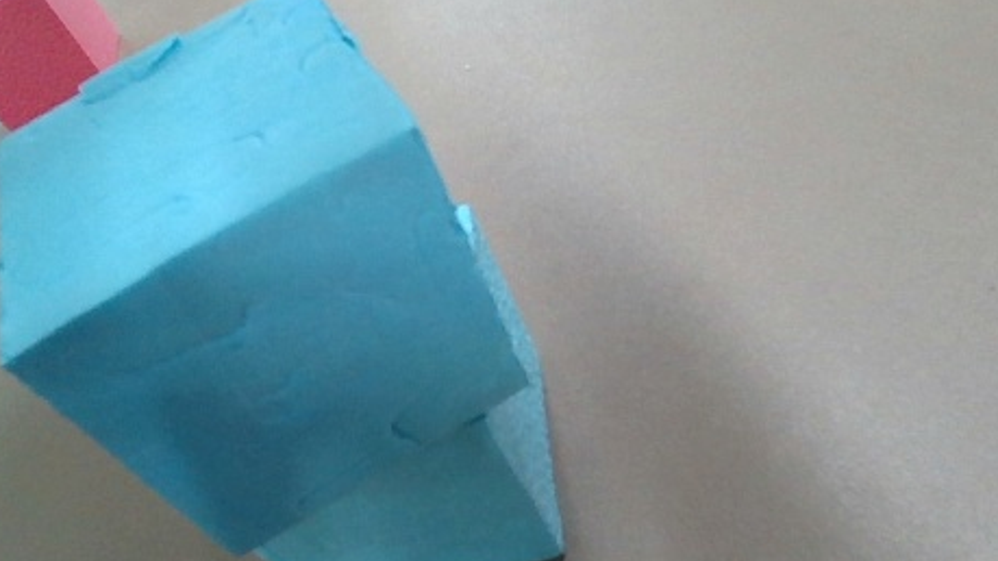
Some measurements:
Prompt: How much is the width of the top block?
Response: 5.9 cm

